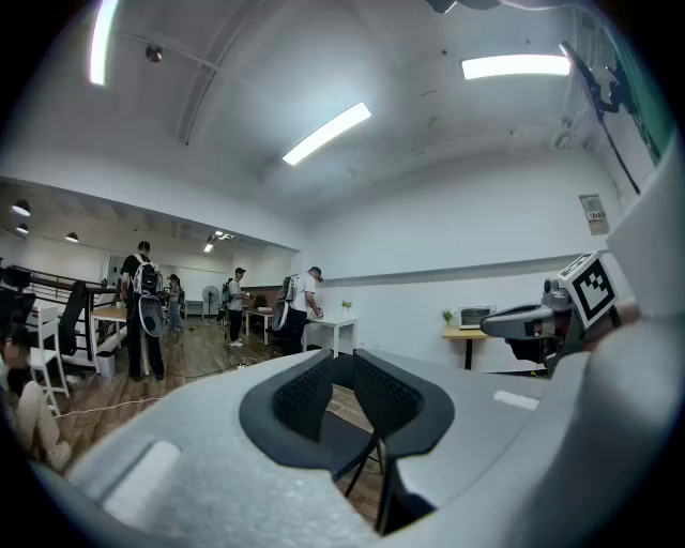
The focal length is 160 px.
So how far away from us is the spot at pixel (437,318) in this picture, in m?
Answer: 2.044
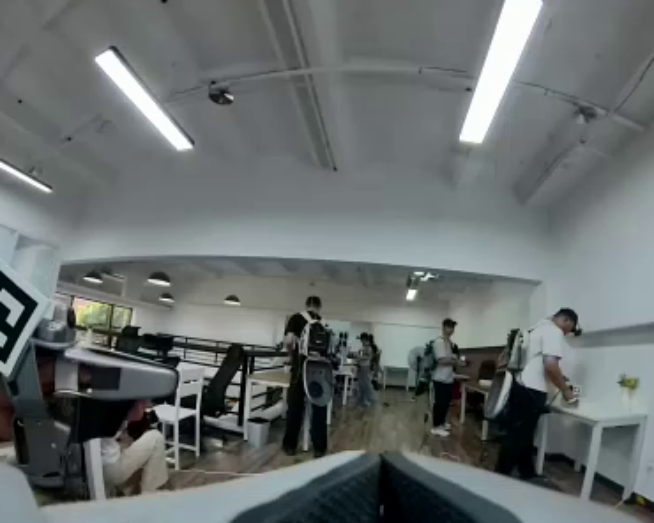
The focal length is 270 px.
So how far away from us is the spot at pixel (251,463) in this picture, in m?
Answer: 2.069
